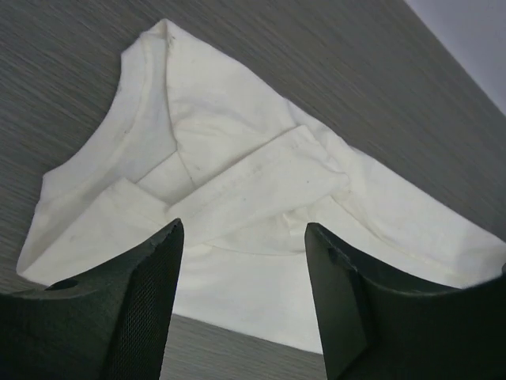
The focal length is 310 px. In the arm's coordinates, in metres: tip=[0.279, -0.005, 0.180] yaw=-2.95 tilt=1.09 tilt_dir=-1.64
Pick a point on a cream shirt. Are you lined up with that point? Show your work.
Cream shirt: at (238, 158)
Going straight down, the gripper lands at: (169, 233)
Offset right in the image ≈ 0.070 m
Offset up in the image ≈ 0.081 m
Image right, in the arm's axes = (cos(yaw), sin(yaw)) = (cos(-2.95), sin(-2.95)) = (-0.982, -0.190)
Image up, in the arm's axes = (-sin(yaw), cos(yaw)) = (0.190, -0.982)
Move = offset right × image right + offset up × image up = 0.070 × (-0.982, -0.190) + 0.081 × (0.190, -0.982) = (-0.053, -0.093) m
Goal = tip + move = (0.279, -0.005) + (-0.053, -0.093) = (0.226, -0.098) m
Distance to move = √((-0.053)² + (-0.093)²) = 0.107 m
Lined up (within 0.02 m)? 0.107 ≥ 0.02, so no
